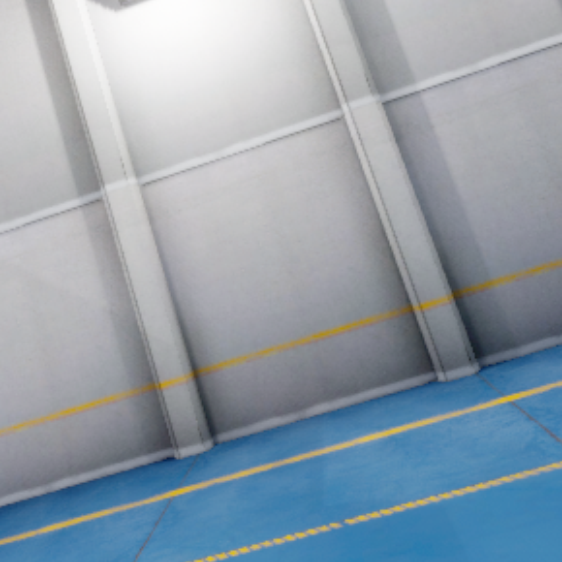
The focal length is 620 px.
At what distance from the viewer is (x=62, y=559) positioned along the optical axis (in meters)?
6.86

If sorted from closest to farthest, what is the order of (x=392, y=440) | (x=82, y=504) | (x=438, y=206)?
(x=392, y=440)
(x=82, y=504)
(x=438, y=206)

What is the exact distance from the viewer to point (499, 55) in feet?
29.6

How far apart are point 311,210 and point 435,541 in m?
5.26

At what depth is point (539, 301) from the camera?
9197mm

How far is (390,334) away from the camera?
9.34 m

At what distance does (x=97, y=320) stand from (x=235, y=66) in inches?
176

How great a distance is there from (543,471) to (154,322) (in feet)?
18.2

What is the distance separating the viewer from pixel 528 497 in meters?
5.21

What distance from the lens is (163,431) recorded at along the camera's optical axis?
9619 millimetres

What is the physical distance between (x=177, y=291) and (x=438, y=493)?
16.4 feet

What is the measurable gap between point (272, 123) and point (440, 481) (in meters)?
5.50

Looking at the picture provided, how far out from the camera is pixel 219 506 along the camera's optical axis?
6985 mm

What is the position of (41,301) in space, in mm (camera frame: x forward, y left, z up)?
(9636, 3776, -273)

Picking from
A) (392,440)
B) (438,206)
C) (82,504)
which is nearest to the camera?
(392,440)

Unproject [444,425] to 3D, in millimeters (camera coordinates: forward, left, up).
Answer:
(7369, -1744, -1486)

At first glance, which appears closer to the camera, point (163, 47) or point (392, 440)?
point (392, 440)

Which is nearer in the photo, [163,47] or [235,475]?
[235,475]

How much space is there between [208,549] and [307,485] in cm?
127

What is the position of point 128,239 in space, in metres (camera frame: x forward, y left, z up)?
(9.26, 2.33, 0.67)

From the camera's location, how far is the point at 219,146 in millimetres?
9331

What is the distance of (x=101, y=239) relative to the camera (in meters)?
9.53

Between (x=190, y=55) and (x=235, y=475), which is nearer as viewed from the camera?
(x=235, y=475)
